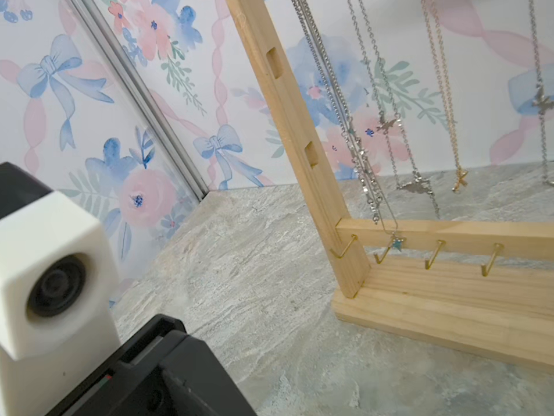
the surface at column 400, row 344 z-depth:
402 millimetres
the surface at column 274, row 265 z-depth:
586 millimetres
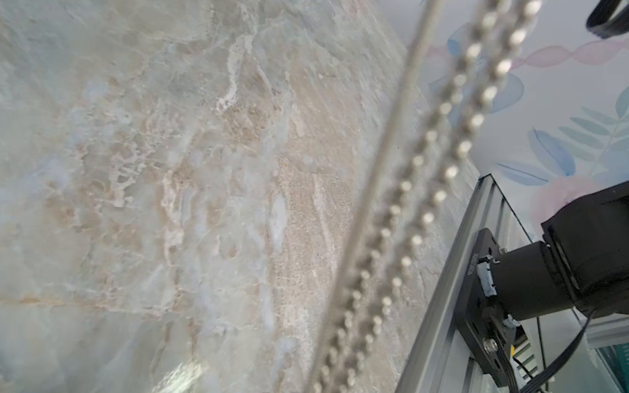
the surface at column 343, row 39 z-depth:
421 millimetres
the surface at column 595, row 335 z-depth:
647 millimetres
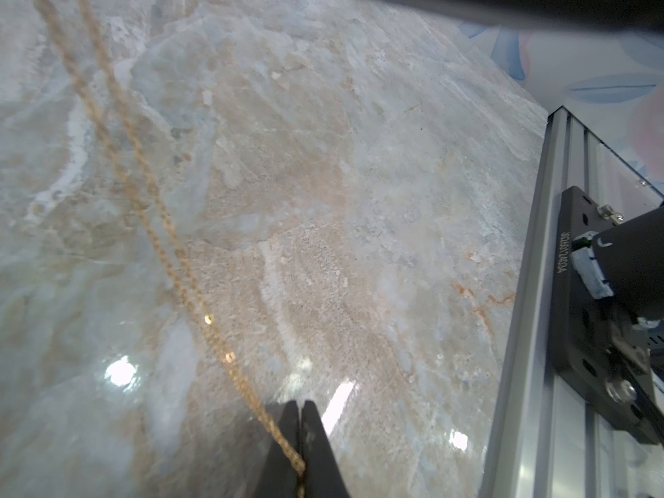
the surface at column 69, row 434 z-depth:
69 millimetres
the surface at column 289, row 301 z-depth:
116 millimetres
